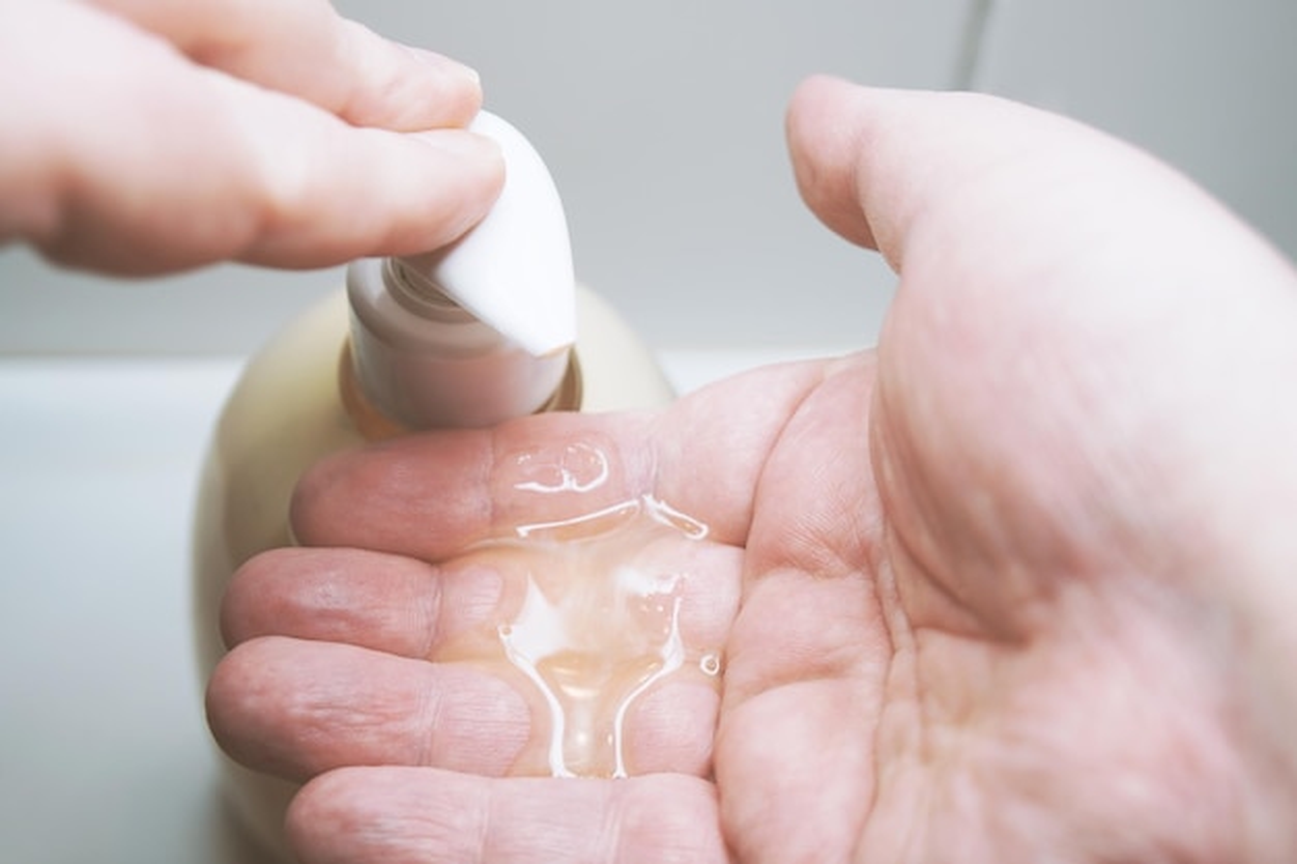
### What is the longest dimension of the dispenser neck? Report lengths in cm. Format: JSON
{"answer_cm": 3.7}

